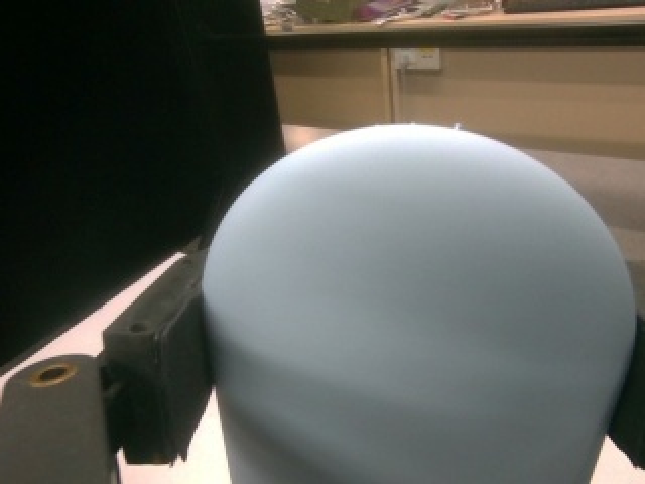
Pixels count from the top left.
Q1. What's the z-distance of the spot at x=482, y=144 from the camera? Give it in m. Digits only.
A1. 0.071

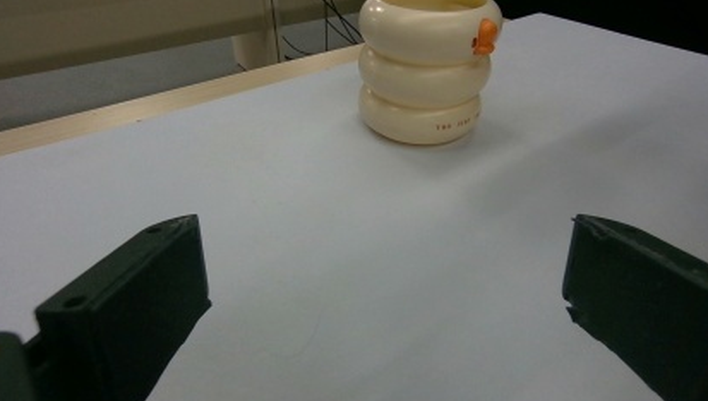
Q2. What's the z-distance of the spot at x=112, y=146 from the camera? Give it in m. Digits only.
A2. 0.306

